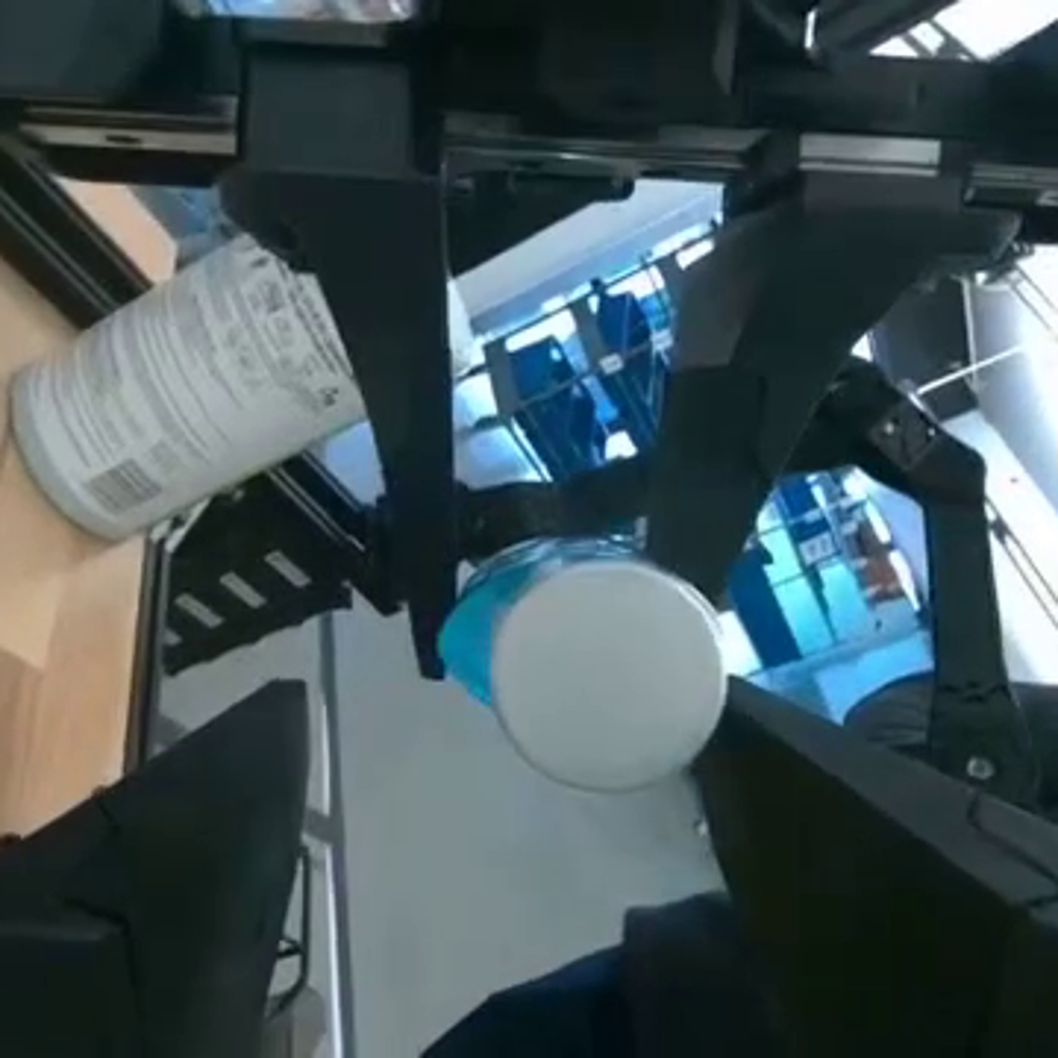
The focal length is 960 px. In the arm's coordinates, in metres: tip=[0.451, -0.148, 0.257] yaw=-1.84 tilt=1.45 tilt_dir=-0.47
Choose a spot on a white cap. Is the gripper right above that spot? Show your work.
White cap: at (606, 650)
Spot straight below the gripper: (499, 710)
Gap right in the image ≈ -0.008 m (as if seen from straight overhead; perspective puts the point's pixel right of the landing spot)
Gap up in the image ≈ -0.008 m (as if seen from straight overhead; perspective puts the point's pixel above the landing spot)
Image right, in the arm's axes = (cos(yaw), sin(yaw)) = (cos(-1.84), sin(-1.84)) = (-0.266, -0.964)
Image up, in the arm's axes = (-sin(yaw), cos(yaw)) = (0.964, -0.266)
Move = gap right * image right + gap up * image up = -0.008 * (-0.266, -0.964) + (-0.008) * (0.964, -0.266) = (-0.006, 0.010) m
New position = tip + move = (0.451, -0.148) + (-0.006, 0.010) = (0.445, -0.138) m
Length of the move = sqrt((-0.006)^2 + 0.010^2) = 0.012 m
Lined up (within 0.02 m)? 0.012 < 0.02, so yes
